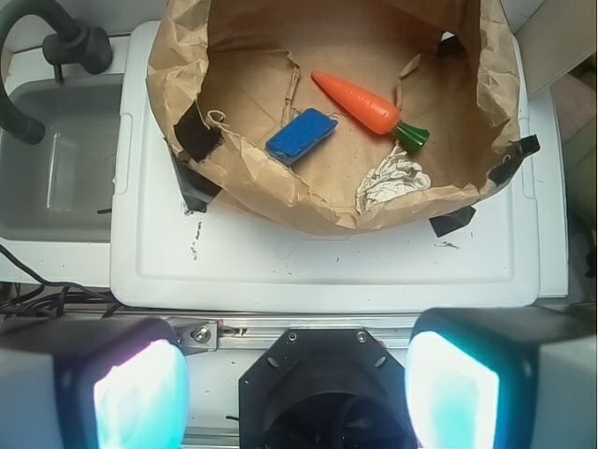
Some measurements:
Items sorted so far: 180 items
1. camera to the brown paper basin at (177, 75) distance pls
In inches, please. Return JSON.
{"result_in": 7.4}
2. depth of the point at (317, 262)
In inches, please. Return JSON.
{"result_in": 11.2}
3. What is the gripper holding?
Nothing
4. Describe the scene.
An open brown paper bag with black tape on it sits on a white surface, holding an orange toy-like carrot, a blue block-shaped item and a crumpled whitish item. A grey sink with a dark faucet is on the left. Two gripper fingers with glowing bluish-white tips show at the bottom.
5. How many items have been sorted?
180 items
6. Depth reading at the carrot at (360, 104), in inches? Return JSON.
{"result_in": 10.8}
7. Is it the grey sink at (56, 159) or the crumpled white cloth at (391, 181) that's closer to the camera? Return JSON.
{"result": "crumpled white cloth"}
